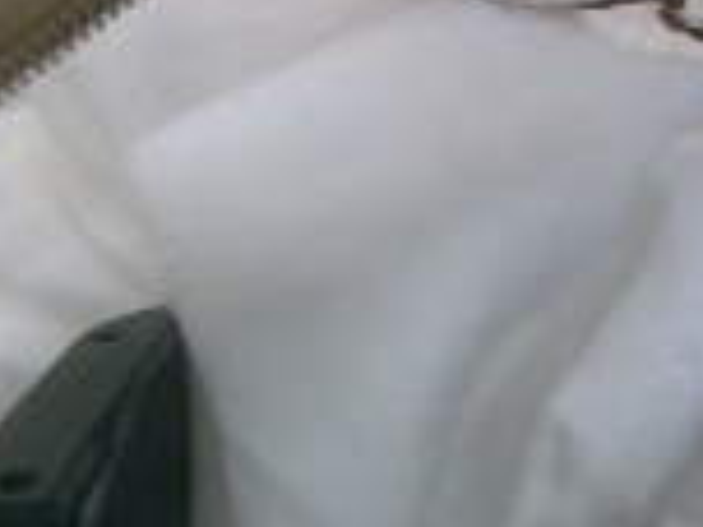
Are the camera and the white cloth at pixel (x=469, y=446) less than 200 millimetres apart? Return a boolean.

true

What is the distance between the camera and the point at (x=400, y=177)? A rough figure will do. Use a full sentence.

The z-distance from the camera to the point at (x=400, y=177) is 92 millimetres.

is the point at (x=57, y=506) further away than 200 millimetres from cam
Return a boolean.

false

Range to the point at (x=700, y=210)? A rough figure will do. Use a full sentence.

The distance from the camera to the point at (x=700, y=210) is 94 millimetres.

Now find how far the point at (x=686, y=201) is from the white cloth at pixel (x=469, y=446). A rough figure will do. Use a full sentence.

Measured point to point, the white cloth at pixel (x=469, y=446) and the point at (x=686, y=201) are 31 millimetres apart.

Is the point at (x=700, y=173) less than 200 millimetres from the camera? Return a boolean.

true

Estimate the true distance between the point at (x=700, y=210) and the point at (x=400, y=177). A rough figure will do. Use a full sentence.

The segment joining the point at (x=700, y=210) and the point at (x=400, y=177) has a length of 29 millimetres.

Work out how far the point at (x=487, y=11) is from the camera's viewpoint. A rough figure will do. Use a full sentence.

In this image, the depth of the point at (x=487, y=11) is roughly 95 millimetres.

